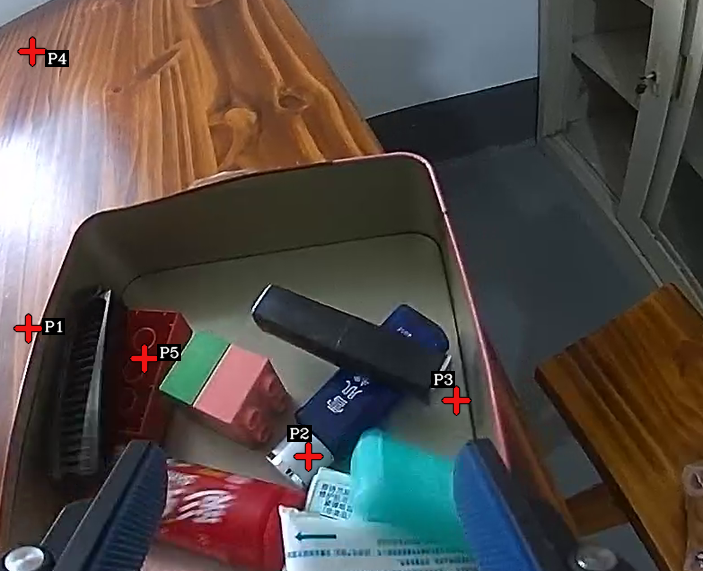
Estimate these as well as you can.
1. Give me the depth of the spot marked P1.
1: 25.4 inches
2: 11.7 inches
2
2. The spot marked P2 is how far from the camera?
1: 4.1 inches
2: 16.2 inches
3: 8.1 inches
3
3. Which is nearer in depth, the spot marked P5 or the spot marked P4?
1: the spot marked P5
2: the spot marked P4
1
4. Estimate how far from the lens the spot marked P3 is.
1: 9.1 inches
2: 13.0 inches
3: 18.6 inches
1
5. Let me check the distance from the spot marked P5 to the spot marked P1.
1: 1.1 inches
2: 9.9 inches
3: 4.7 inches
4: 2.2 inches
3
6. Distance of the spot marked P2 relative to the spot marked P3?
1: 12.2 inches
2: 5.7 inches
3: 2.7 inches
3
